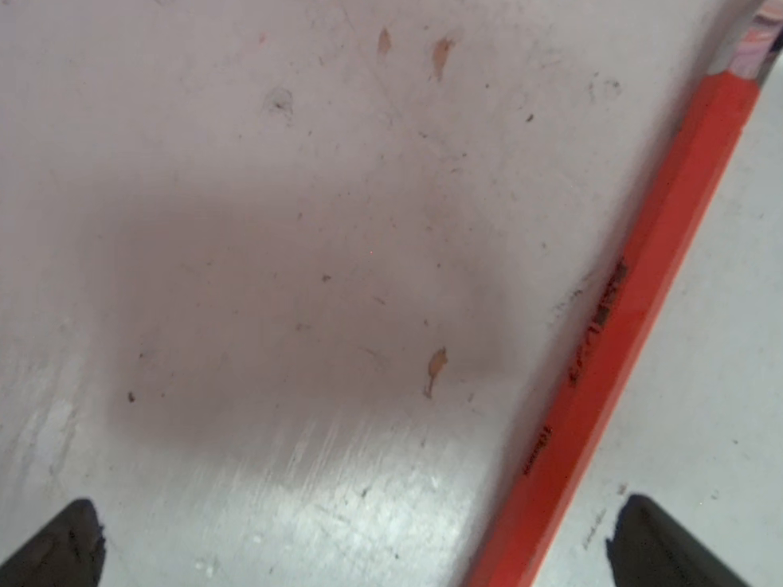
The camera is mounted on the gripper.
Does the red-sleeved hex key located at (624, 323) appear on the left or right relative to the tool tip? The red-sleeved hex key located at (624, 323)? right.
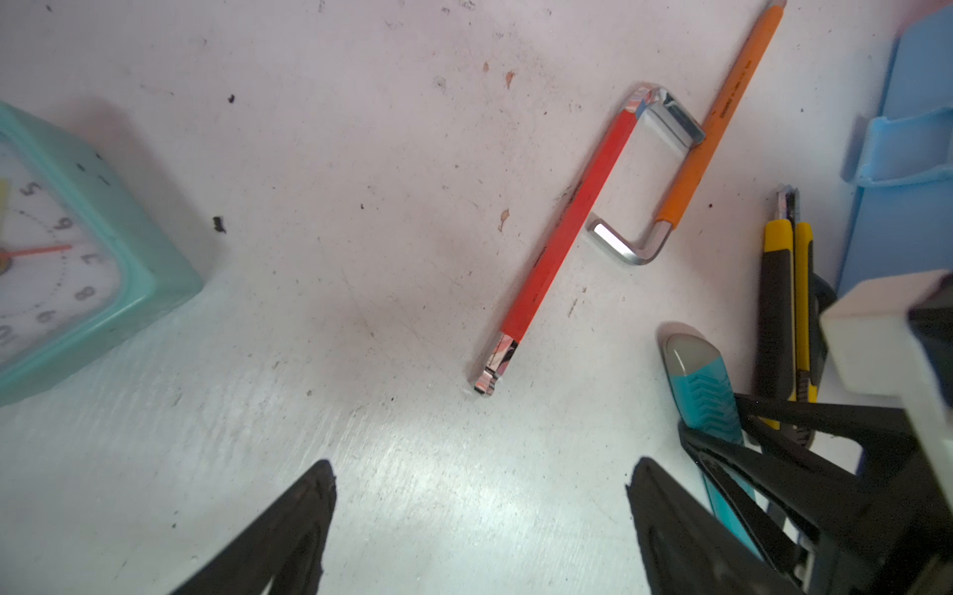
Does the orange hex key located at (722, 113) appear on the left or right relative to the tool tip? The orange hex key located at (722, 113)? right.
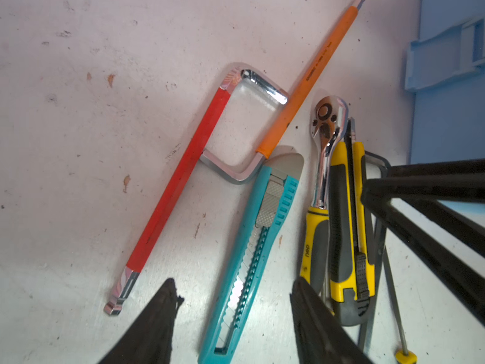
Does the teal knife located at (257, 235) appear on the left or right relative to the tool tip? The teal knife located at (257, 235)? right.
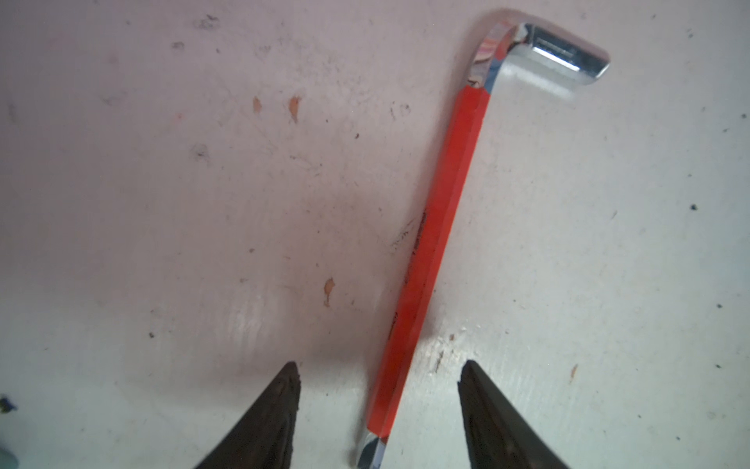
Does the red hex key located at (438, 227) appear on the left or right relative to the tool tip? The red hex key located at (438, 227)? right.
